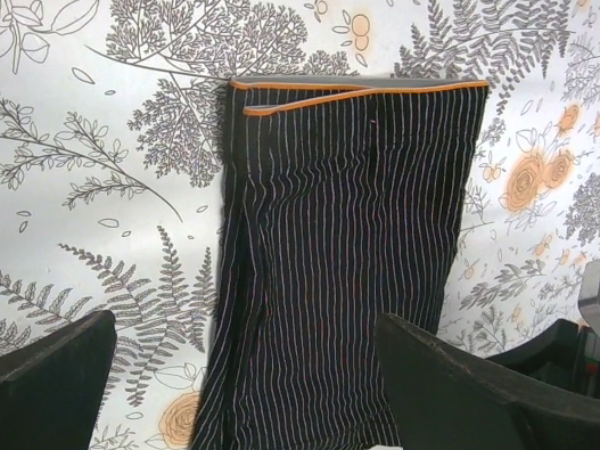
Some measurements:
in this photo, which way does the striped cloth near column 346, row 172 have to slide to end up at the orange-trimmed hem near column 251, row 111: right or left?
Left.
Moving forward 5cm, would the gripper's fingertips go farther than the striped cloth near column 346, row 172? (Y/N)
N.
